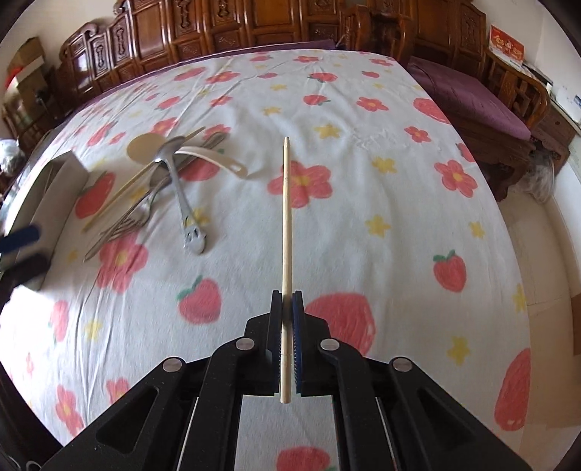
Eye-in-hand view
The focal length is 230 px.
What's the camera's distance to the spot at pixel x=377, y=153?
(a) 21.7 cm
(b) 13.1 cm
(c) 36.2 cm

(a)

Please determine how far apart the spot at pixel x=261, y=399 and the spot at pixel x=377, y=153 are.
(a) 23.7 cm
(b) 95.8 cm
(c) 11.8 cm
(d) 47.7 cm

(a)

At what distance from the camera does the spot at pixel x=320, y=329 appear?
(a) 9.1 cm
(b) 23.0 cm
(c) 14.5 cm

(a)

